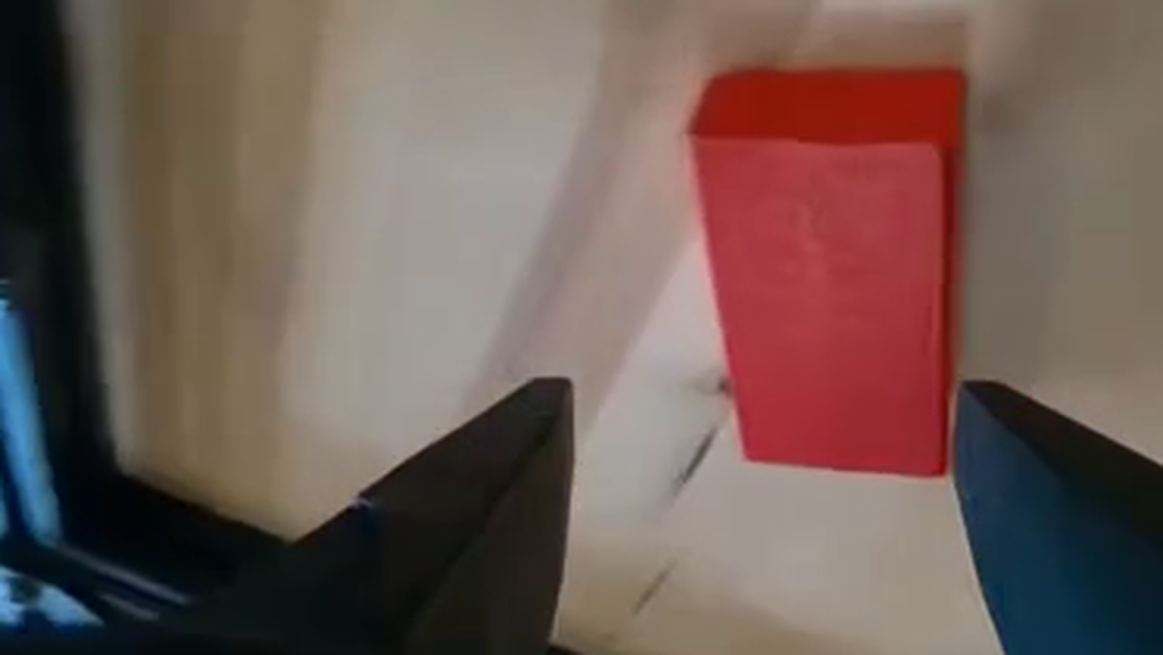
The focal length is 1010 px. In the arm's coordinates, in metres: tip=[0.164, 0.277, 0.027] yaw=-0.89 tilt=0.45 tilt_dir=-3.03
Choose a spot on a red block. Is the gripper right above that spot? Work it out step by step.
Red block: at (837, 269)
Spot straight below the gripper: (817, 289)
Error right in the image ≈ 0.003 m
Error up in the image ≈ 0.003 m
Image right, in the arm's axes = (cos(yaw), sin(yaw)) = (cos(-0.89), sin(-0.89)) = (0.629, -0.777)
Image up, in the arm's axes = (-sin(yaw), cos(yaw)) = (0.777, 0.629)
Move = error right * image right + error up * image up = 0.003 * (0.629, -0.777) + 0.003 * (0.777, 0.629) = (0.004, 0.000) m
Goal = tip + move = (0.164, 0.277) + (0.004, 0.000) = (0.168, 0.277) m
Length of the move = sqrt(0.004^2 + 0.000^2) = 0.004 m
Lined up (within 0.02 m)? 0.004 < 0.02, so yes
